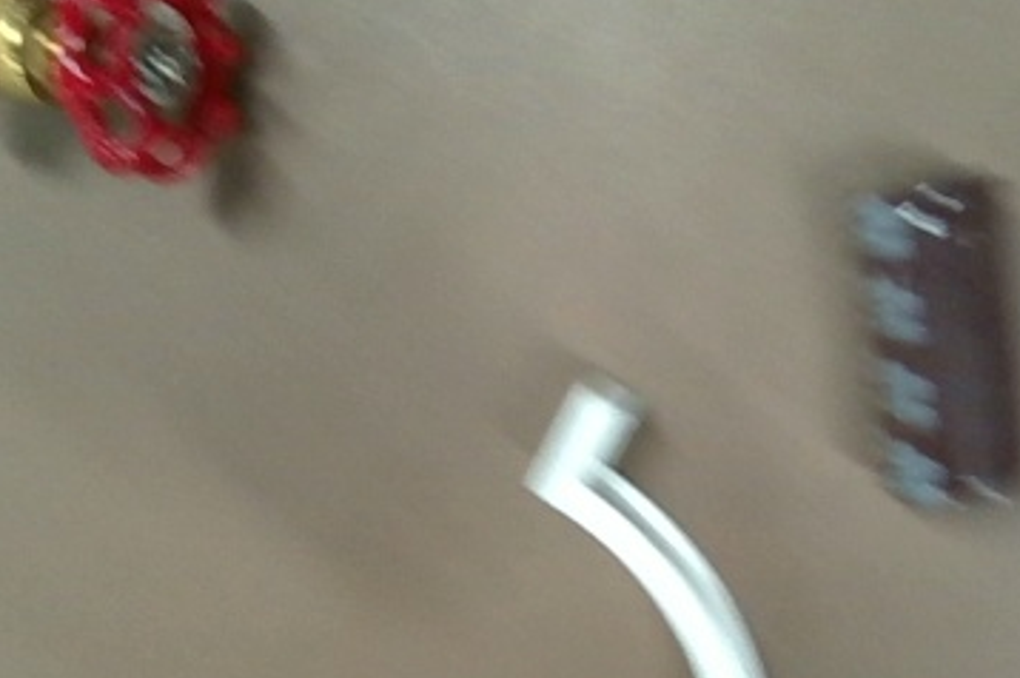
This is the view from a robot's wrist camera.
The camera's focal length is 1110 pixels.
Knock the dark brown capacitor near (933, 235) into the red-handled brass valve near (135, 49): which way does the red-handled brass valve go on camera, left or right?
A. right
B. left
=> B
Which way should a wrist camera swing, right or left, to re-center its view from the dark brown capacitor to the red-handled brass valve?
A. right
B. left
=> B
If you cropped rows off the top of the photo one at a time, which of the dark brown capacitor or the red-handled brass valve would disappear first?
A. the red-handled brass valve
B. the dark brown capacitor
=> A
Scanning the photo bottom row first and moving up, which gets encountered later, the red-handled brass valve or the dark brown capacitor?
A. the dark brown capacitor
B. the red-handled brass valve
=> B
